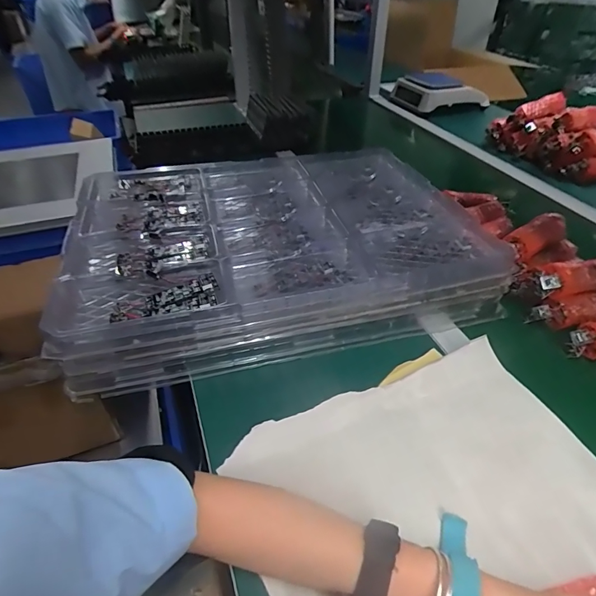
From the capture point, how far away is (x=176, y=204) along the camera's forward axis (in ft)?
2.029

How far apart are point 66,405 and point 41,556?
509 mm

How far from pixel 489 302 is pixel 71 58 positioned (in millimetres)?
2364

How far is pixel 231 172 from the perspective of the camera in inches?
28.36

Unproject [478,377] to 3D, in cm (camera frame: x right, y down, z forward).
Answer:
(19.8, 8.7, 44.3)

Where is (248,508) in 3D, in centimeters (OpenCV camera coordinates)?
(-3.6, 15.5, 29.7)

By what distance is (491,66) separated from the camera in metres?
1.570

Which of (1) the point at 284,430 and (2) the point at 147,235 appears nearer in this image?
(1) the point at 284,430

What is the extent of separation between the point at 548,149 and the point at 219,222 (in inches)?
29.31

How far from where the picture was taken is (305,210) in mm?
609

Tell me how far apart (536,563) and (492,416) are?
0.133 meters

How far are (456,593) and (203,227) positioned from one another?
48.3 cm

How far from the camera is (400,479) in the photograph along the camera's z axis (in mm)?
376

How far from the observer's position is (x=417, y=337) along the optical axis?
1.692 ft

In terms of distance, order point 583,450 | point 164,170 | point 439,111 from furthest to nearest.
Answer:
point 439,111 > point 164,170 > point 583,450

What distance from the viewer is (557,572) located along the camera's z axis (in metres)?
0.313

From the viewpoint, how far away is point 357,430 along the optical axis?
408mm

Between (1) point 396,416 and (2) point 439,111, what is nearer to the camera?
(1) point 396,416

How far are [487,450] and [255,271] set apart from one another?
32.5cm

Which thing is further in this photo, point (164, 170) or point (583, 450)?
point (164, 170)

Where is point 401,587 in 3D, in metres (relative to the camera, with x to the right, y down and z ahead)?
(0.071, 0.199, 0.277)

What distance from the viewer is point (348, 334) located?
1.619 feet

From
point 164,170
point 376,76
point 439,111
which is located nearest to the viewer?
point 164,170
